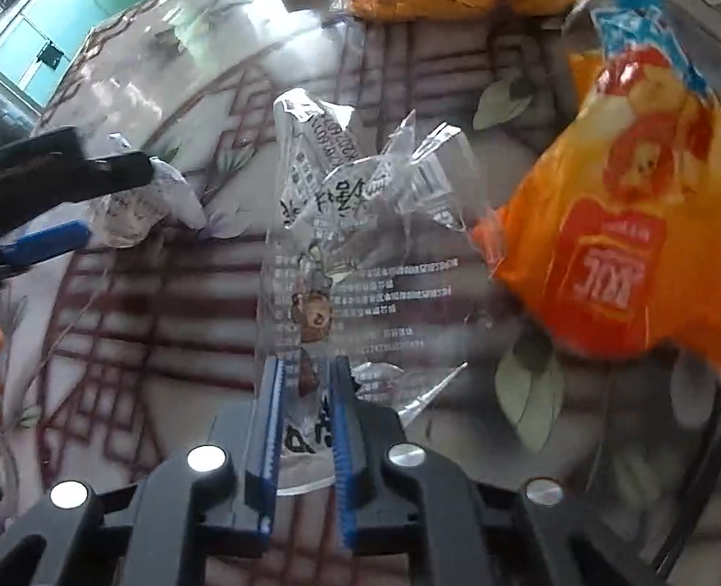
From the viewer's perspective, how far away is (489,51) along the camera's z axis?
0.720 ft

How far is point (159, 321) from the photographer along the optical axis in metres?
0.226

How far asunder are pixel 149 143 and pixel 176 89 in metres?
0.058

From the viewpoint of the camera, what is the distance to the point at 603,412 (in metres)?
0.142

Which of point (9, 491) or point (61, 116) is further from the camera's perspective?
point (61, 116)

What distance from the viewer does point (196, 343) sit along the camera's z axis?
21.3 cm

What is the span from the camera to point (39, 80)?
4.910ft

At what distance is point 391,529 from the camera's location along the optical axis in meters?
0.070

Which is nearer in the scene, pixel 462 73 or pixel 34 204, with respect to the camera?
pixel 34 204

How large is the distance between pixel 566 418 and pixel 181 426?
168 mm

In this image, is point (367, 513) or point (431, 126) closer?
point (367, 513)

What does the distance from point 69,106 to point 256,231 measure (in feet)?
1.212

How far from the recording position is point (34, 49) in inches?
56.62

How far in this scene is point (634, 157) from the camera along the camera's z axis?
0.119m

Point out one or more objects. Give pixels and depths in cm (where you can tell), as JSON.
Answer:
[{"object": "orange snack packet", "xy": [624, 231], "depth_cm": 12.3}, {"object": "foil wrapper", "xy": [157, 199], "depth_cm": 22.3}, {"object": "clear printed plastic wrapper", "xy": [354, 236]}]

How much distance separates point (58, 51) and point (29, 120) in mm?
512

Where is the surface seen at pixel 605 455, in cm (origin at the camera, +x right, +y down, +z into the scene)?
(8.8, 5.9, 13.6)

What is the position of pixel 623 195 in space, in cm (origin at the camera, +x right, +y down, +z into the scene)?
(8.4, -2.8, 12.2)
